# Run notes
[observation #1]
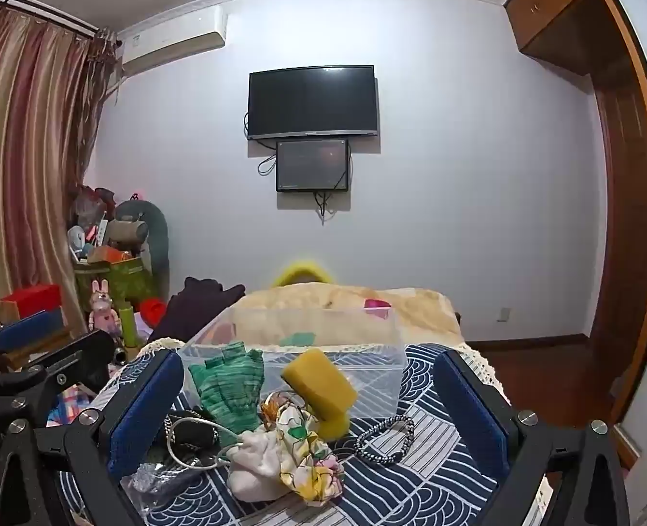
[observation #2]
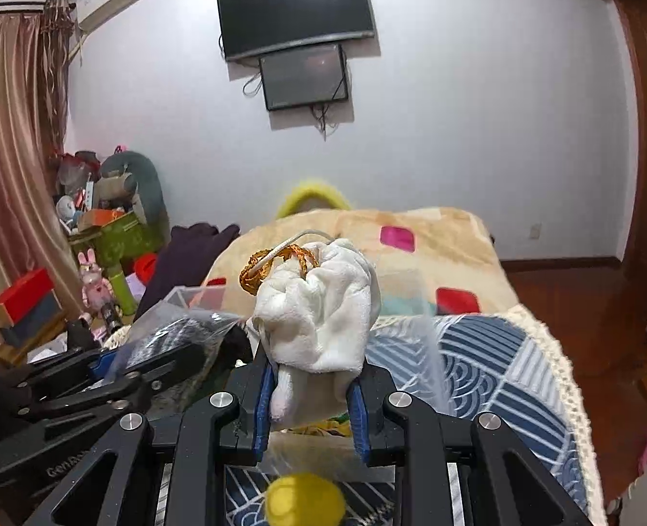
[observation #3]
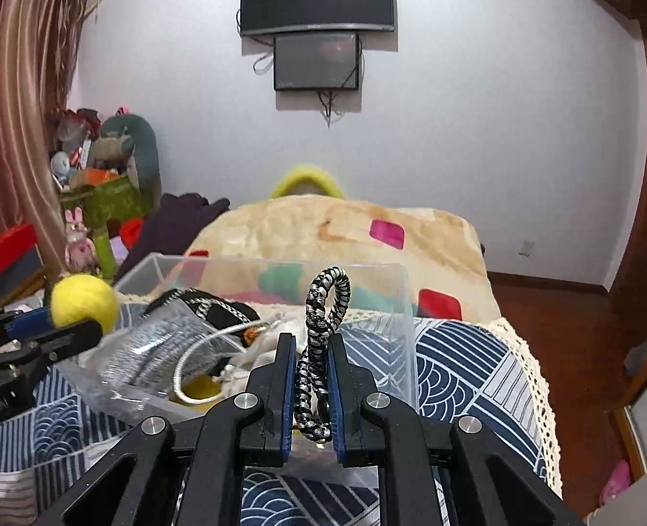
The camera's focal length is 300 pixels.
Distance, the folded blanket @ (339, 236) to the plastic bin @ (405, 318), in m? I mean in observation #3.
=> 0.48
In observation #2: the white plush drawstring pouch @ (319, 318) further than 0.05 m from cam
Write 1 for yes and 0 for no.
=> 1
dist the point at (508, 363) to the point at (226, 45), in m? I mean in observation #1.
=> 2.72
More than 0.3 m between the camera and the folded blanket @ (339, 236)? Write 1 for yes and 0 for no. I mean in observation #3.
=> 1
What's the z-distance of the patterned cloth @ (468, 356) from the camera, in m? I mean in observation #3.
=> 0.22
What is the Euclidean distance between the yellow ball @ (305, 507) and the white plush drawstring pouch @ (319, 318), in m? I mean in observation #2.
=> 0.12
